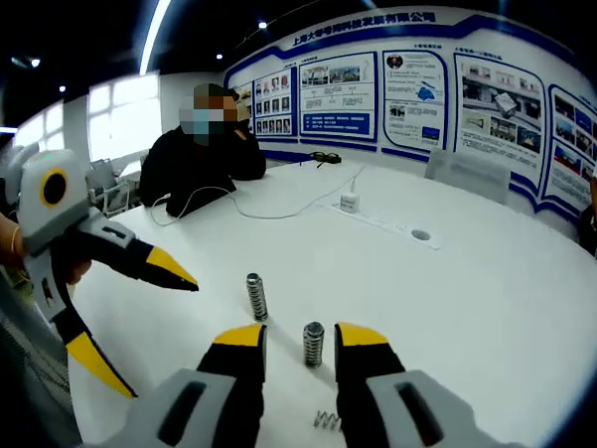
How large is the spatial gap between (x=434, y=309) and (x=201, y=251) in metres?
0.358

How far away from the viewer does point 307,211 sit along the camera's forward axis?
1.533 ft

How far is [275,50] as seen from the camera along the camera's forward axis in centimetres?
247.7

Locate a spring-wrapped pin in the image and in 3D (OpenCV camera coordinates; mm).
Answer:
(312,345), at (10, 90, 137)

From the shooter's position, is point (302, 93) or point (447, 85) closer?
point (447, 85)

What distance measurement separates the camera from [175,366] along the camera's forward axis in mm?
141

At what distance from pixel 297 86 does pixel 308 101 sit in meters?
0.323

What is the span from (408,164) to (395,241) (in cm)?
193.0

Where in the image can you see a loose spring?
(327,419)

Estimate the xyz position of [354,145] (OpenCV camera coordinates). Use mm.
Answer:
(656, -932, 2294)

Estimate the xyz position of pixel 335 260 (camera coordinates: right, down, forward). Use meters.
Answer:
(0.054, 0.054, 0.301)

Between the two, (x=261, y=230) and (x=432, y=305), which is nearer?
(x=432, y=305)

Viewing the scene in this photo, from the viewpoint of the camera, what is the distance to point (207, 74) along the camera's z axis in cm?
351.9

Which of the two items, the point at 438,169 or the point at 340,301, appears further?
the point at 438,169

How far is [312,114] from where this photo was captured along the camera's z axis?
99.94 inches

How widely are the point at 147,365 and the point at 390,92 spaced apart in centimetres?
241.6

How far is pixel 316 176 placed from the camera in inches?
30.10

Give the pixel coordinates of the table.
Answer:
(478, 309)

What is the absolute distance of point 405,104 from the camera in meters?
1.632

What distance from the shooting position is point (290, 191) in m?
0.601
